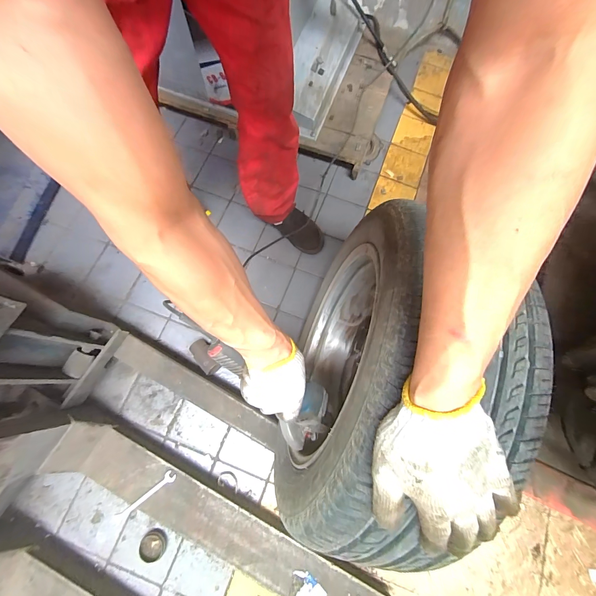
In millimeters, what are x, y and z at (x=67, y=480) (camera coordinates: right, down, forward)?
(-616, 488, 792)

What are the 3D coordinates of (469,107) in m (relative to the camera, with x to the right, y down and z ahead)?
(0.104, -0.115, 0.179)

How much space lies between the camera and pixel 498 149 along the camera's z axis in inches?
6.76

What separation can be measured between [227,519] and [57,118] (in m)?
0.866

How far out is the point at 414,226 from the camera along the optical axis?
0.379 m

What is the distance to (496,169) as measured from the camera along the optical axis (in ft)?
0.574

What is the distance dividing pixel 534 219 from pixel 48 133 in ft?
0.933

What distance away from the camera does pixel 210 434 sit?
0.842 m

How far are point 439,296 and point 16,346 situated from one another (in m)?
0.778

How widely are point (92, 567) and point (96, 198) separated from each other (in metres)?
0.992

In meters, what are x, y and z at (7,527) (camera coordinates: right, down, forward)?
(-0.732, 0.578, 0.746)

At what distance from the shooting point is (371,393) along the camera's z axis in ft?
1.019

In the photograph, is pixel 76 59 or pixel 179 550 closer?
pixel 76 59

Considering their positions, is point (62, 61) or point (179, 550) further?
point (179, 550)

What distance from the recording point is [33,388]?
72.9 centimetres

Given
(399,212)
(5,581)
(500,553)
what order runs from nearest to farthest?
(399,212)
(5,581)
(500,553)

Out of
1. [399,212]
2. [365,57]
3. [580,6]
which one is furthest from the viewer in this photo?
[365,57]

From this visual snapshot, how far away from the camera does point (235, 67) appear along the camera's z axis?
54.9 cm

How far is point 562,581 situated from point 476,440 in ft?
3.139

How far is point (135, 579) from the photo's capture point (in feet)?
2.439

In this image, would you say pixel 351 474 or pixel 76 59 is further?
pixel 351 474

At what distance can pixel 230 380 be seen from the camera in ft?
2.891

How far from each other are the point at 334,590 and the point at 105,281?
1073 millimetres
